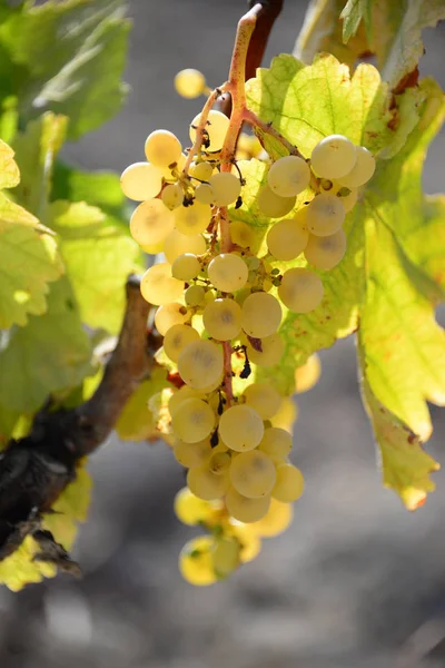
* **the translucent grape at (151, 223) width estimate:** 0.6 inches
* **the bunch of white grapes span:** 6.5 inches
* **the translucent grape at (151, 223) distance to camera:** 17.1 inches
